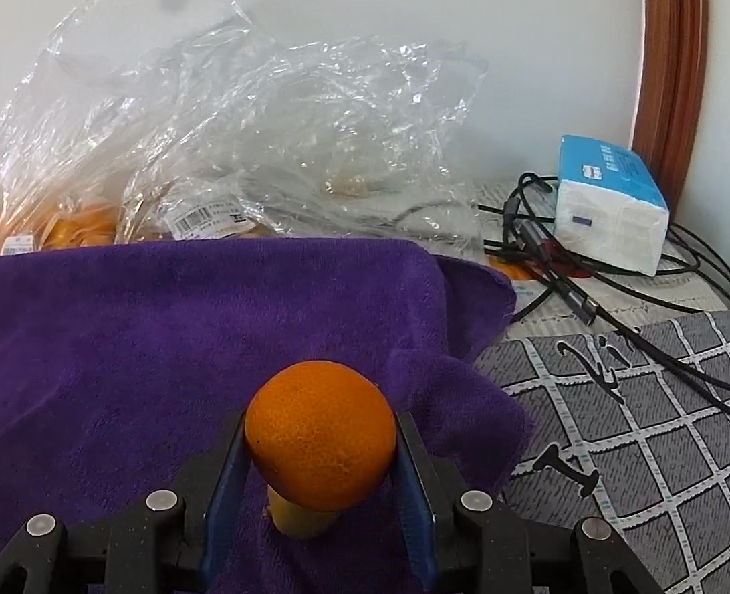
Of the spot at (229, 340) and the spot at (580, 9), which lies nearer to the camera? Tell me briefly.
The spot at (229, 340) is closer to the camera.

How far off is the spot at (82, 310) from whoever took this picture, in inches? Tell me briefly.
It's roughly 8.7 inches from the lens.

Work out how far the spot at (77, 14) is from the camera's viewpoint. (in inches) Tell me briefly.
Close to 6.7 inches.

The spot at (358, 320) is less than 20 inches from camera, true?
Yep.

